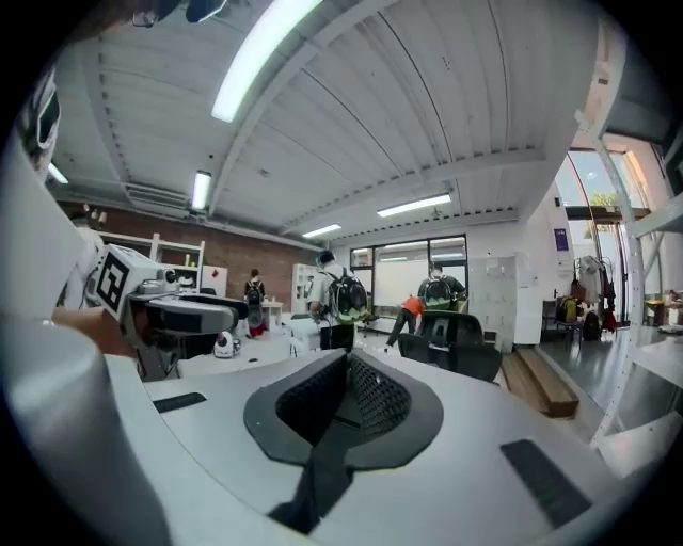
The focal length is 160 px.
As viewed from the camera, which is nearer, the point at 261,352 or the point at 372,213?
the point at 261,352

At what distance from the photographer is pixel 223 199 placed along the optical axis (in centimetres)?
277.1

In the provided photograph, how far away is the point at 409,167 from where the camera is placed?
203.2cm

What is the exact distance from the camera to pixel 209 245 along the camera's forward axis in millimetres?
3319

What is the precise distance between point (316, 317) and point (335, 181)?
2174 mm

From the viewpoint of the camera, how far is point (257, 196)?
111.07 inches

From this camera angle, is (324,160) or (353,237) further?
(353,237)

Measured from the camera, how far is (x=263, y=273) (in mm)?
4342

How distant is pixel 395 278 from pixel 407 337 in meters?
3.963

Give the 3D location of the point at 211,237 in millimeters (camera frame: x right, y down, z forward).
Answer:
(-3489, -906, 3357)

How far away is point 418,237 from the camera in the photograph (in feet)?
13.717

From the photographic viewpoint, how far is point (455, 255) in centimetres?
358.9

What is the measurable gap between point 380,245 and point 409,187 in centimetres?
281.5

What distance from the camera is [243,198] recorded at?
9.348ft

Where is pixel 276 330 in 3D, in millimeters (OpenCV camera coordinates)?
(-1993, 1601, 4146)

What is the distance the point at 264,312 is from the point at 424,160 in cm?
467.6
